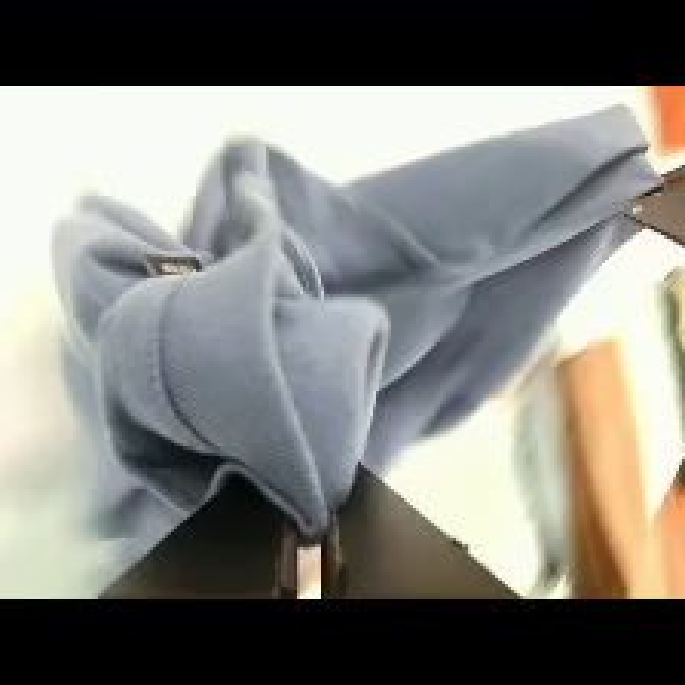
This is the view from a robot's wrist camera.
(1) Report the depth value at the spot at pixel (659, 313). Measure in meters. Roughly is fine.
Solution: 1.05m
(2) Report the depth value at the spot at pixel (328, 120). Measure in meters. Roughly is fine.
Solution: 0.52m
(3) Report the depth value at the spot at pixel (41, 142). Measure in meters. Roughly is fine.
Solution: 0.35m
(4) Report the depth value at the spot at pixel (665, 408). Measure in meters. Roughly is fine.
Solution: 1.01m
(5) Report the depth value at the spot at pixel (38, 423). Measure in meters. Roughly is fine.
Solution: 0.36m
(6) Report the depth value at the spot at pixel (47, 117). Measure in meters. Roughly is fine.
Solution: 0.35m
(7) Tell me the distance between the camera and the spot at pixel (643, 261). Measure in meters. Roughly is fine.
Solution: 1.03m
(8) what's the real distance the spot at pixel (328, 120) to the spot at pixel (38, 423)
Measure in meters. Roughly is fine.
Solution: 0.29m
